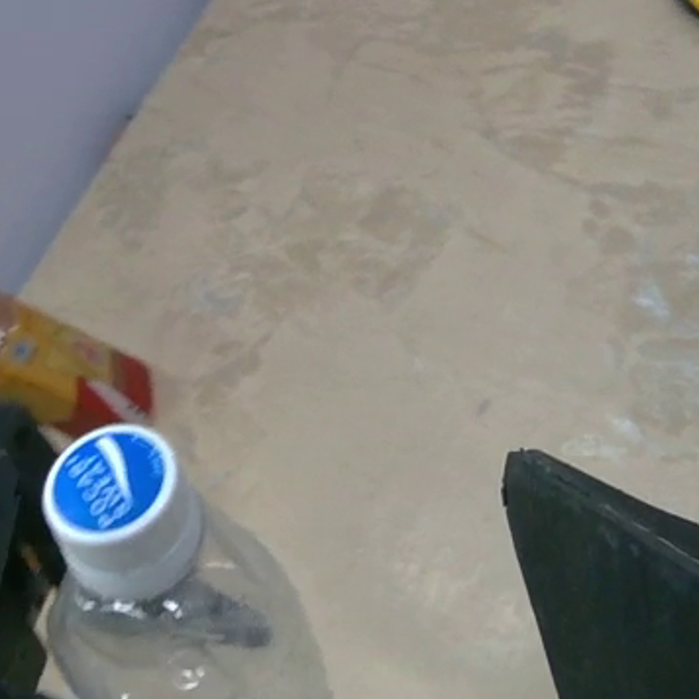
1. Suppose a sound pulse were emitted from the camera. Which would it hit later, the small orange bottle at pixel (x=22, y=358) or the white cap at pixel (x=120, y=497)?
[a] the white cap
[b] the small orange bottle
b
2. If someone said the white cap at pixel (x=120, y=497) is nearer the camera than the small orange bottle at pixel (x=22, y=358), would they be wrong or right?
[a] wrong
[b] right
b
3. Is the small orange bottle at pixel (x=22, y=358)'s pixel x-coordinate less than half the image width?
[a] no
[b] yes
b
